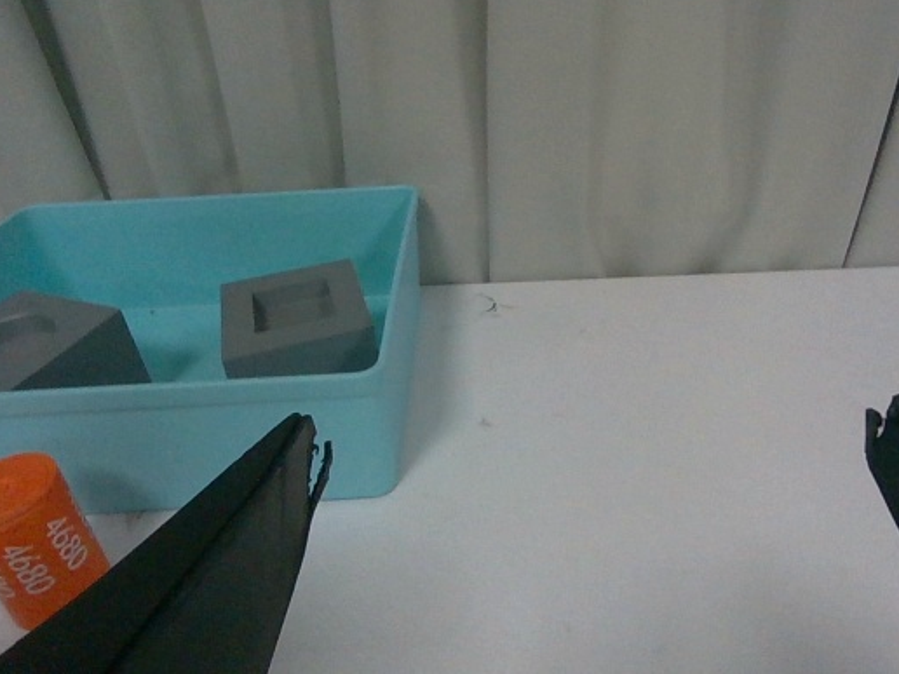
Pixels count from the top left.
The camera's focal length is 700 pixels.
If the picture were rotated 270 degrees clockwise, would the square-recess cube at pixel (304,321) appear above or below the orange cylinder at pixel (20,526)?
above
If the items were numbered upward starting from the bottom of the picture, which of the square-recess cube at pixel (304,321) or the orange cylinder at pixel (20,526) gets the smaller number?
the orange cylinder
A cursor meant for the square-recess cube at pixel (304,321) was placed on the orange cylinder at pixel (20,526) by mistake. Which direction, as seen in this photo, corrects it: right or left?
right
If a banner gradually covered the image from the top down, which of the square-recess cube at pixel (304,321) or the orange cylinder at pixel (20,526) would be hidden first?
the square-recess cube
